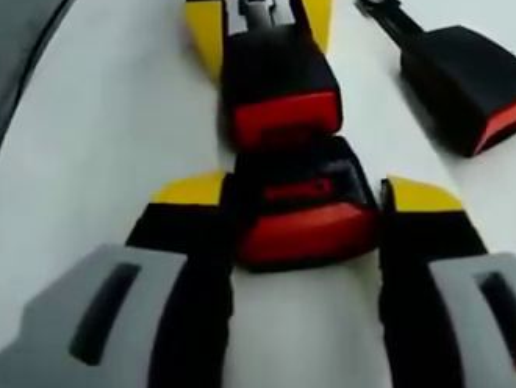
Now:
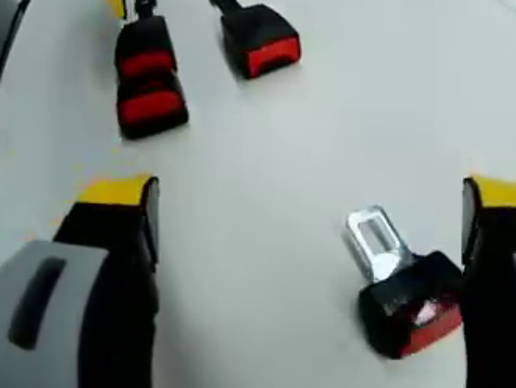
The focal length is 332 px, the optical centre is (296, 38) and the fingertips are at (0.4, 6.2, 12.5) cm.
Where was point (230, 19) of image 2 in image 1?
[422, 49]
